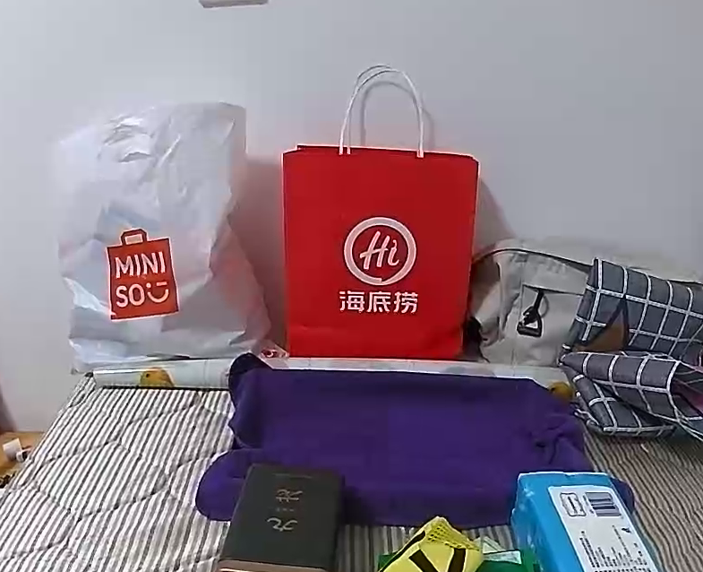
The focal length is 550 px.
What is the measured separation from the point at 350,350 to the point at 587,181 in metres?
0.436

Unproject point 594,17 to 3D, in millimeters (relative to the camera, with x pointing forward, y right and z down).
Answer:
(686, 340, -419)

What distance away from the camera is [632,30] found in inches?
27.20

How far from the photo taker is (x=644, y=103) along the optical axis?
72.7 centimetres

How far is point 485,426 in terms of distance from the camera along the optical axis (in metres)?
0.583

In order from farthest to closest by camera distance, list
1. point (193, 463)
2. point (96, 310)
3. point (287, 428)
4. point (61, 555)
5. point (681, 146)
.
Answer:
1. point (681, 146)
2. point (96, 310)
3. point (287, 428)
4. point (193, 463)
5. point (61, 555)

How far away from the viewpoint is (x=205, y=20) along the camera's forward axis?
0.675 m

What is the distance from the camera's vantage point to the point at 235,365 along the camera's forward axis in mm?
611

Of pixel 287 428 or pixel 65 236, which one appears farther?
pixel 65 236

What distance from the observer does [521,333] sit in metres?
0.698

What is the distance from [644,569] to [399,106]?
0.621 meters

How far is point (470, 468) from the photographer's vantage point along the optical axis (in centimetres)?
50.9

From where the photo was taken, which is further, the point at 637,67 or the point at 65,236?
the point at 637,67

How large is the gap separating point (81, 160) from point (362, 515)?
1.703 feet

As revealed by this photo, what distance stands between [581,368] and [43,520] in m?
0.609

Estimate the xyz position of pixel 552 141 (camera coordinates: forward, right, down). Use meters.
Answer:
(0.747, 0.284, -0.224)

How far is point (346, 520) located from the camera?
0.436 metres
